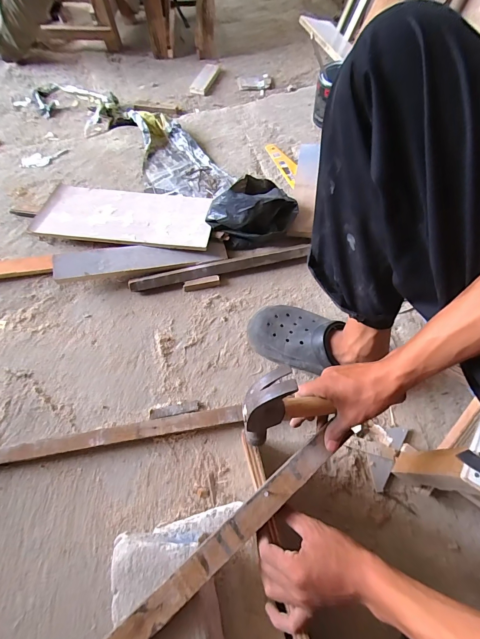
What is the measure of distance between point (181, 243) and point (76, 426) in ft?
1.34

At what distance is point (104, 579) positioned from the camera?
49.2 cm

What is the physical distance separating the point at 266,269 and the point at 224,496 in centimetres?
45.8

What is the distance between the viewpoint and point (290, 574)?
341 millimetres

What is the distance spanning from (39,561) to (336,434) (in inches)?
19.70

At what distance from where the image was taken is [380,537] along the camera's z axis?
20.33 inches

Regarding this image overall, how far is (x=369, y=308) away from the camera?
467 mm

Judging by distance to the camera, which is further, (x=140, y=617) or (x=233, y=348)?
(x=233, y=348)

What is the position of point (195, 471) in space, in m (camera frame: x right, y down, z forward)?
(-0.076, 0.262, 0.555)

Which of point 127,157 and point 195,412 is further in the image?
point 127,157

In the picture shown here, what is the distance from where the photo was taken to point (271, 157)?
0.88m

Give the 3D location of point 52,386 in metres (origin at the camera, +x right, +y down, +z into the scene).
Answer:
(-0.354, 0.127, 0.610)

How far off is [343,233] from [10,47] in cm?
127.8

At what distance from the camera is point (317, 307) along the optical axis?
2.284ft

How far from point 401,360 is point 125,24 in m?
1.49

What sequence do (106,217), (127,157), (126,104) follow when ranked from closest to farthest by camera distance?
(106,217)
(127,157)
(126,104)

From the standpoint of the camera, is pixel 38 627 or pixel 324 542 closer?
pixel 324 542

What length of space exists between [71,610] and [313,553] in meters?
0.40

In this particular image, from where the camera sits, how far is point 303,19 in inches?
37.55

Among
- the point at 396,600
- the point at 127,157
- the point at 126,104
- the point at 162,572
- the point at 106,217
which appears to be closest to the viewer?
the point at 396,600

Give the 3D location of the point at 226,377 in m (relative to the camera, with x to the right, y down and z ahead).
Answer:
(-0.026, 0.113, 0.627)

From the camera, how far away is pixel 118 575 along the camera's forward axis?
0.38 meters

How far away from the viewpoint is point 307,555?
35.1cm
